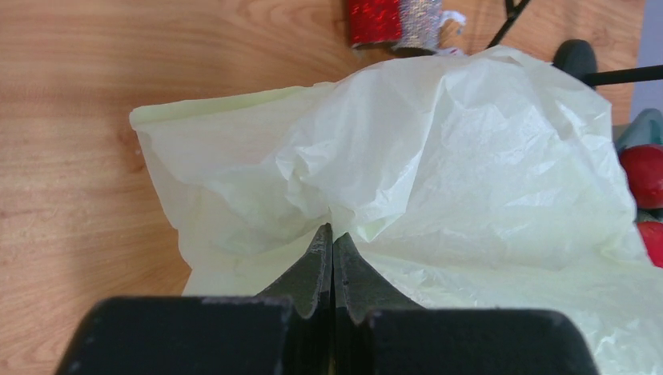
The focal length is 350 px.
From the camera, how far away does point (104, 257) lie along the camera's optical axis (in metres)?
0.20

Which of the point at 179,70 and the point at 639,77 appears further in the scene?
the point at 639,77

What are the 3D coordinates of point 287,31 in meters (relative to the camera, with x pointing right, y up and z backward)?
(-0.031, 0.112, -0.249)

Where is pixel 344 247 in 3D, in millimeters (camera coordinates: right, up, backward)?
(4, -20, -115)

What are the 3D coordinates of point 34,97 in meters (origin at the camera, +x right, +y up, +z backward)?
(-0.154, 0.046, -0.180)

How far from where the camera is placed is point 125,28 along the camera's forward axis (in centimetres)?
19.7

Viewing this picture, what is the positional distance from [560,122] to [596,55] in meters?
0.47

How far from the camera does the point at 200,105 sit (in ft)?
0.71

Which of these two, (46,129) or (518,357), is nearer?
(518,357)

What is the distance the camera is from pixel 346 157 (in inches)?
5.16

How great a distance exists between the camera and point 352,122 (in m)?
0.13

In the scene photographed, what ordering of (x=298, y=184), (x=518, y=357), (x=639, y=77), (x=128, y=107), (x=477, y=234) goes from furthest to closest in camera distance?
(x=639, y=77), (x=128, y=107), (x=477, y=234), (x=298, y=184), (x=518, y=357)

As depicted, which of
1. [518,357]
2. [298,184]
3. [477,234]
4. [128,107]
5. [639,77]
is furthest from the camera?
[639,77]

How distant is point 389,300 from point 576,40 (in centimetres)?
53.9

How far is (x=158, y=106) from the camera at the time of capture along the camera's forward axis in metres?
0.21

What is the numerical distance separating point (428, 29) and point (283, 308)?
28.9cm

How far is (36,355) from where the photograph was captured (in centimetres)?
19.4

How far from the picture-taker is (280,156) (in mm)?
127

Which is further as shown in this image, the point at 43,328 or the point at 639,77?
the point at 639,77

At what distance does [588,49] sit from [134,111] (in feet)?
1.81

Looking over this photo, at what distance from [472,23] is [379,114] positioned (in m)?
0.29

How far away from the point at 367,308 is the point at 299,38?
0.23m

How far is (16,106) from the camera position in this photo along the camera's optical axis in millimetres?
176
